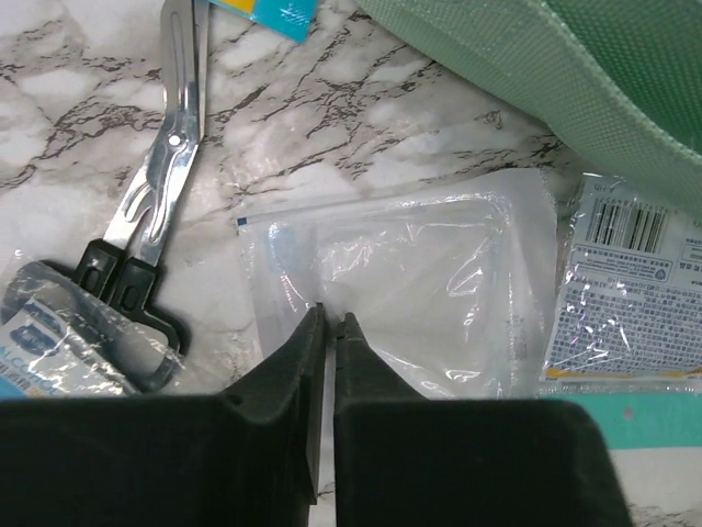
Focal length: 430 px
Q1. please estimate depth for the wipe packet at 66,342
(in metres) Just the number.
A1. 0.143

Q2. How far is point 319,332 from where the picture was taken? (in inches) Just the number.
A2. 4.7

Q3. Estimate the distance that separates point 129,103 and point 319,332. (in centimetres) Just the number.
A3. 10.2

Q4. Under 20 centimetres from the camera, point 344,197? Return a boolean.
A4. True

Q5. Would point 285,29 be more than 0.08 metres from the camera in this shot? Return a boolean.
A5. True

